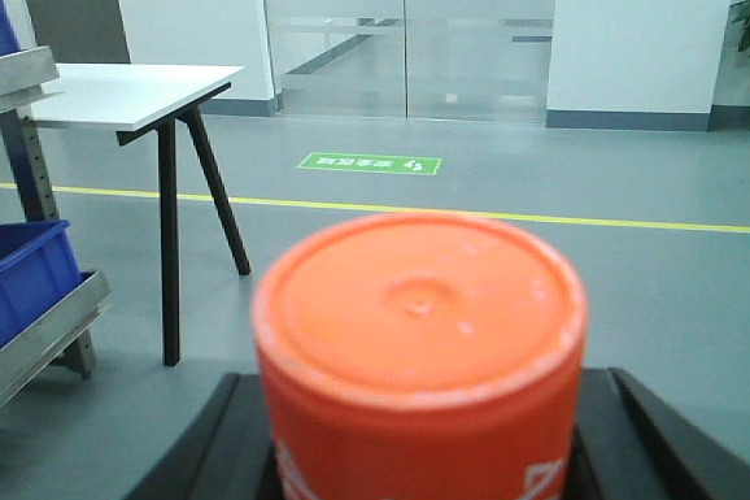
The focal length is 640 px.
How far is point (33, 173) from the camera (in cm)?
149.3
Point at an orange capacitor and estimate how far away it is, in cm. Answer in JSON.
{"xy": [418, 339], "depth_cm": 7.9}
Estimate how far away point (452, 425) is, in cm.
7.1
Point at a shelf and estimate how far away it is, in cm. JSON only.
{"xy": [46, 330], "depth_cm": 139.3}
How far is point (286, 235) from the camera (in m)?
2.607
